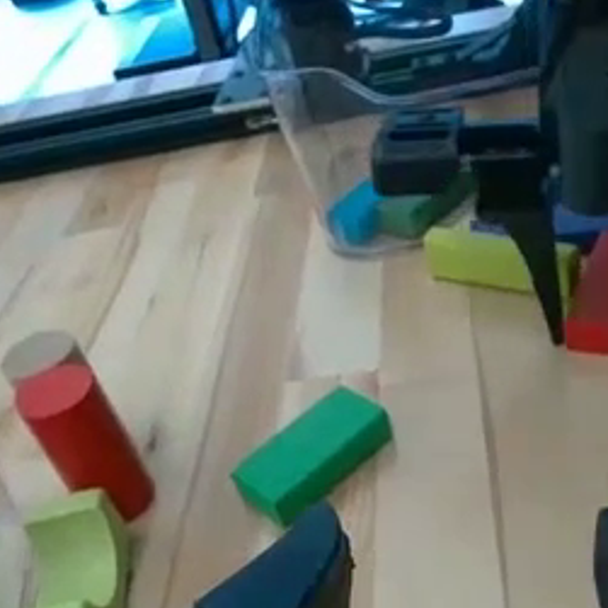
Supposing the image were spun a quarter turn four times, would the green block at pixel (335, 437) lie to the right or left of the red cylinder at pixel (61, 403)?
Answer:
right
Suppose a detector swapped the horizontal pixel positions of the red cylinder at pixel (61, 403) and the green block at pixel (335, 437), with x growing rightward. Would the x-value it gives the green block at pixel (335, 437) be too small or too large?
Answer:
too small
